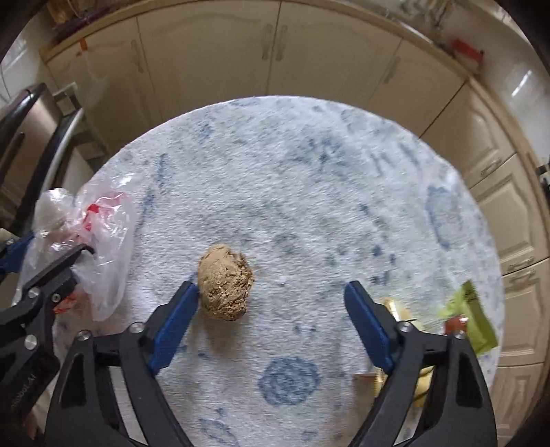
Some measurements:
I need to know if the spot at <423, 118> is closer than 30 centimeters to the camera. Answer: no
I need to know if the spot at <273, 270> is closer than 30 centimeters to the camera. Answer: yes
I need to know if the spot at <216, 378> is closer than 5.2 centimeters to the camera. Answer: no
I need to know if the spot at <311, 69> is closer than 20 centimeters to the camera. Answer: no
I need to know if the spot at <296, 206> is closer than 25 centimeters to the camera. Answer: yes
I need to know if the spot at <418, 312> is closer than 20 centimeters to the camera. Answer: yes
